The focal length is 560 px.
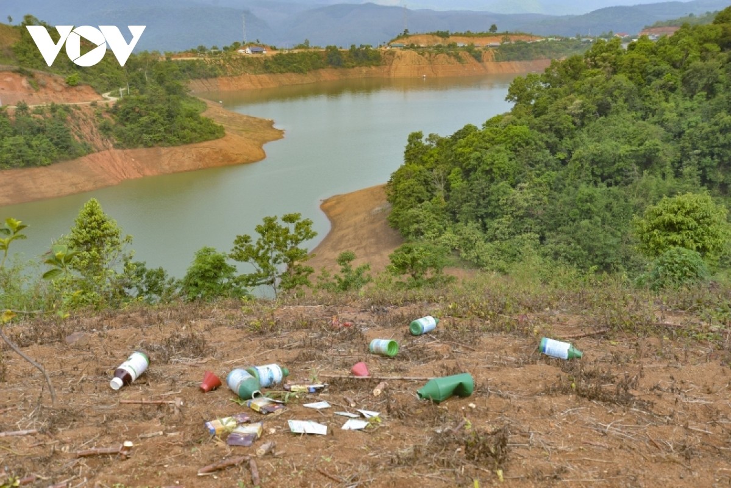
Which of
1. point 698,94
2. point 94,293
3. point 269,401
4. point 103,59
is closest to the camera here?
point 269,401

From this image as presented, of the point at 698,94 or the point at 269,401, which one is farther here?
the point at 698,94

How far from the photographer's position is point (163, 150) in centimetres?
2898

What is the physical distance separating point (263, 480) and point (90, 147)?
93.8 feet

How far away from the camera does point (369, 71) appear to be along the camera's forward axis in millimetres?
65188

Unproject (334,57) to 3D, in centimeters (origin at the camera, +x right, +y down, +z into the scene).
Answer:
(-352, -2113, 6384)

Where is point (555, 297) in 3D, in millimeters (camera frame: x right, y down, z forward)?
(1855, 520, 5504)

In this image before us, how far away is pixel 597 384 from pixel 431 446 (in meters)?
1.29

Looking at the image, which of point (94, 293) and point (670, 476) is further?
point (94, 293)

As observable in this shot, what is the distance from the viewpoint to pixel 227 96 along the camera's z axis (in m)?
52.8

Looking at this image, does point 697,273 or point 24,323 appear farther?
point 697,273

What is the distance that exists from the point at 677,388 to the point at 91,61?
139ft

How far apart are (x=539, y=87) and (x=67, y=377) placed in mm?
24807

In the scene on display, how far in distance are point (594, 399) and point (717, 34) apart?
2670 centimetres

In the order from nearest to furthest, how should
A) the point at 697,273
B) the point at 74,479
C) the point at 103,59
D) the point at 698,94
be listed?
the point at 74,479 → the point at 697,273 → the point at 698,94 → the point at 103,59

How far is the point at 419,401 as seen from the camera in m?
3.28

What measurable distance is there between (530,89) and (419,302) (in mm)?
21955

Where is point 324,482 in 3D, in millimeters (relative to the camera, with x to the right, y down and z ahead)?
(-184, 1078, 2549)

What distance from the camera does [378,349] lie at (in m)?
4.08

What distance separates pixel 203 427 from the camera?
299 centimetres

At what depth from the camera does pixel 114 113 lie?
3038cm

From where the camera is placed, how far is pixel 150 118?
2975 cm

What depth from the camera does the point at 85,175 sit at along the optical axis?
2555 centimetres
